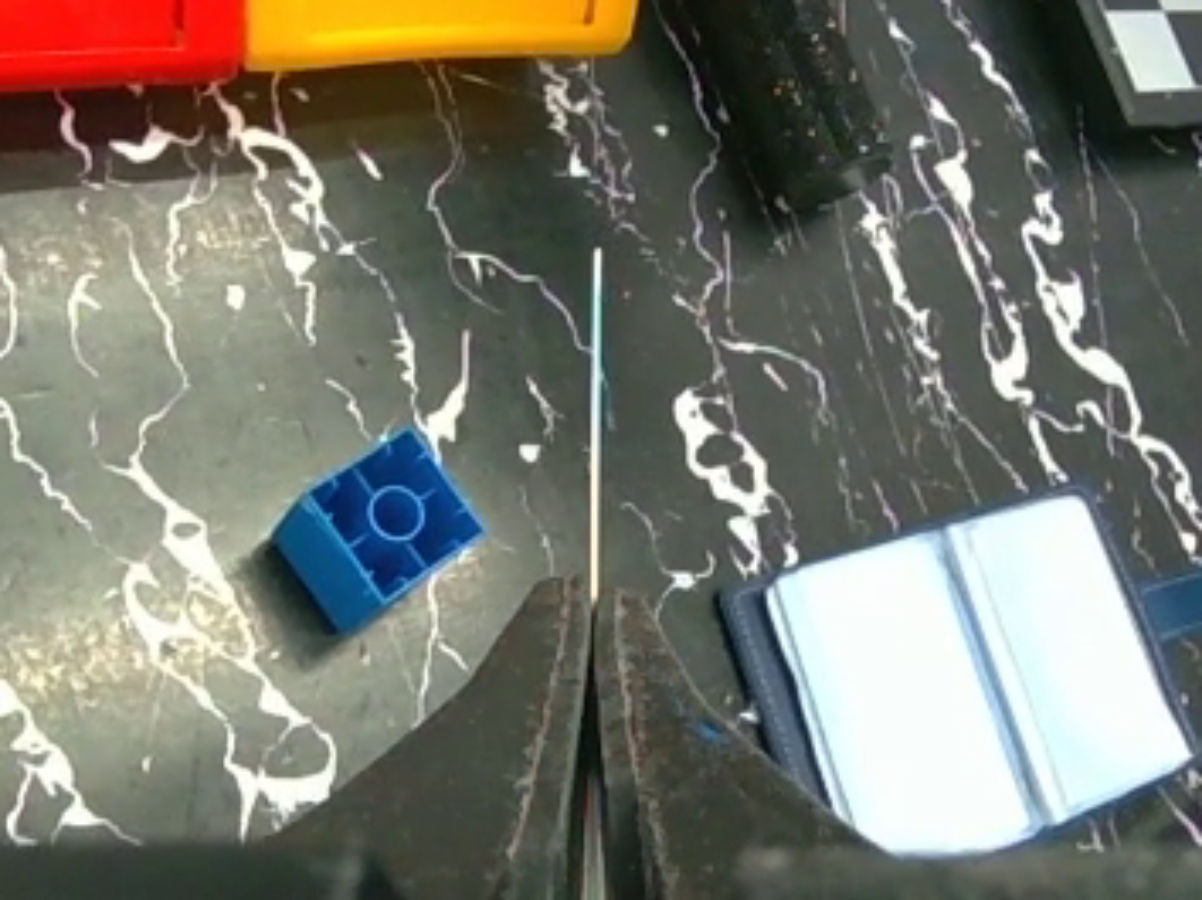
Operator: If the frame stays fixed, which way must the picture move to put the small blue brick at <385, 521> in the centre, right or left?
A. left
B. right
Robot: B
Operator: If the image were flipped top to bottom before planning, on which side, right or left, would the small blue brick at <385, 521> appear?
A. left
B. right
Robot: A
